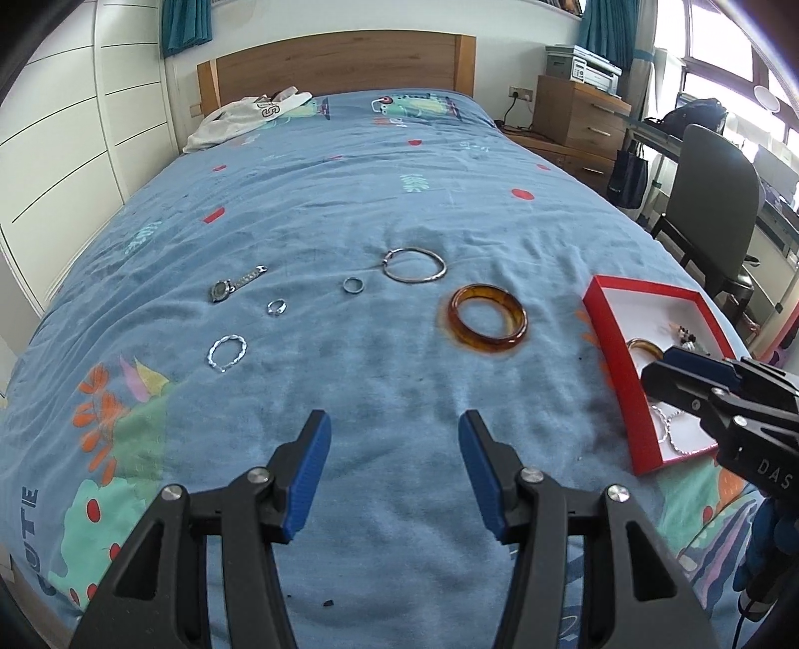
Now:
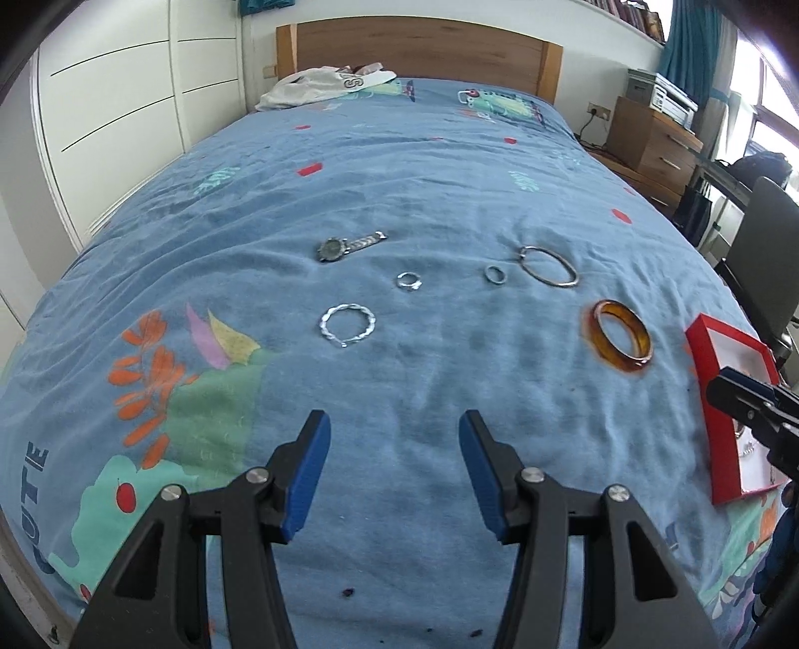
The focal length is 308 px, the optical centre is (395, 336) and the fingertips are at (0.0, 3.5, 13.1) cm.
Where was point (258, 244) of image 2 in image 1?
[167, 296]
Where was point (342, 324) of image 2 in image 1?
[223, 353]
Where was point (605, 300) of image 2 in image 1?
[468, 285]
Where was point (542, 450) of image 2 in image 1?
[382, 440]
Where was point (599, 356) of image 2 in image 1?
[458, 342]
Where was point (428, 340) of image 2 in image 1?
[284, 356]
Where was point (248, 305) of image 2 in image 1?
[160, 348]
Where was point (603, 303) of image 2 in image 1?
[464, 289]
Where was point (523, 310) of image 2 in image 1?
[374, 313]
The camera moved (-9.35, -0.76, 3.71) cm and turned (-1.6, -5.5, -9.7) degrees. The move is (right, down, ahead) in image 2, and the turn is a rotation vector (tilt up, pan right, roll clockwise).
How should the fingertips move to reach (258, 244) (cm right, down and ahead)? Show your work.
Same point in image 1: (167, 296)
Lens distortion: too large to triangulate
Estimated depth ≈ 27.5 cm
Right of the camera ≈ -13.7 cm
Down from the camera ≈ -9.1 cm
From the fingertips = (right, down, depth) − fingertips = (-13.7, -9.1, 27.5) − (0.0, 3.5, 13.1) = (-13.7, -12.6, 14.4) cm
Is that point where the fingertips would close? no
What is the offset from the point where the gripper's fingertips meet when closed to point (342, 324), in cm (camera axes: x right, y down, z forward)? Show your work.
Same point in image 1: (223, 353)
Lens distortion: too large to triangulate
Estimated depth ≈ 22.6 cm
Right of the camera = (x − centre x) × depth / focal length = (342 − 395) × 22.6 / 308 = -3.9 cm
Down from the camera = (y − centre y) × depth / focal length = (324 − 336) × 22.6 / 308 = -0.9 cm
From the fingertips = (right, down, depth) − fingertips = (-3.9, -0.9, 22.6) − (0.0, 3.5, 13.1) = (-3.9, -4.4, 9.5) cm
Is that point where the fingertips would close? no
